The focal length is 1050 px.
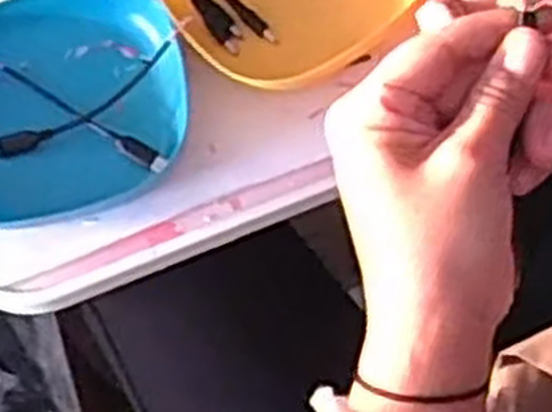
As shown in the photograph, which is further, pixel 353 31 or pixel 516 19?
pixel 353 31

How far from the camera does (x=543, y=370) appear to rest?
42.8 centimetres

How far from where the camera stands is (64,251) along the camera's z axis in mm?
541

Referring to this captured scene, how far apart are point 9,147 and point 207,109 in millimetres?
108

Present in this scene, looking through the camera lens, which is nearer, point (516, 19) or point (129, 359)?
point (516, 19)

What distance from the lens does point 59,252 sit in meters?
0.54

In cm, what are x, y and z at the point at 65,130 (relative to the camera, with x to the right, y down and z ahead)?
(-11.1, -4.0, 56.7)

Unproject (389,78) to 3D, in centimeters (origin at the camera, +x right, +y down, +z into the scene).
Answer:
(4.1, -4.6, 37.2)

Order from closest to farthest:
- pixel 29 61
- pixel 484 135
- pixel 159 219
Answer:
pixel 484 135 < pixel 159 219 < pixel 29 61

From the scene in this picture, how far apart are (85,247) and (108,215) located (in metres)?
0.02

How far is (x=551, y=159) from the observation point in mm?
369

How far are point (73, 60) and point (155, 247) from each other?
0.13 m

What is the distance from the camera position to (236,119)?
559mm

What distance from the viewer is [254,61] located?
57.7cm

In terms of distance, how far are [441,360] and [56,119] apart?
0.30 m

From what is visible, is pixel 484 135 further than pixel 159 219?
No

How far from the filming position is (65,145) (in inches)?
22.20

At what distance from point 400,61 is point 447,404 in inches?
4.81

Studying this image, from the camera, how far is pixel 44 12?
591 millimetres

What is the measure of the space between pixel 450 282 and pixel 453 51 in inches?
3.34

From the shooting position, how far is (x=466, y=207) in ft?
1.13

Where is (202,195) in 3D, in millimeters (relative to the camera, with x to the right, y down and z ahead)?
(-37, -5, 541)

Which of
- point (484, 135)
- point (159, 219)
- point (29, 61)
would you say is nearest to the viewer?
point (484, 135)
